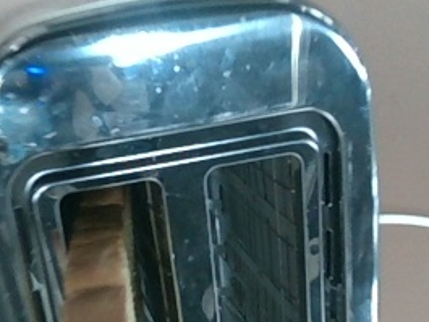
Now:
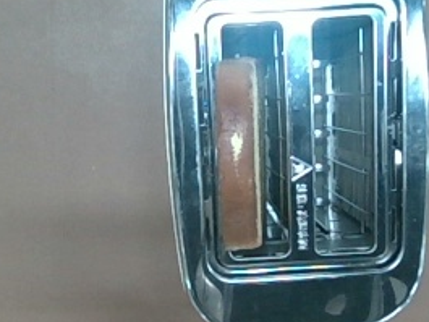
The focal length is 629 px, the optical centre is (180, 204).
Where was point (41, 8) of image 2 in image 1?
out of view
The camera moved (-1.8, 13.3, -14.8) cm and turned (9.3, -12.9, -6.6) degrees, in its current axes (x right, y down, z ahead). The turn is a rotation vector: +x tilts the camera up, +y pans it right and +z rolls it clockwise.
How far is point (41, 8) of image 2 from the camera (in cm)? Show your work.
Same point in image 1: out of view, so can't triangulate
Estimated depth ≈ 53.5 cm
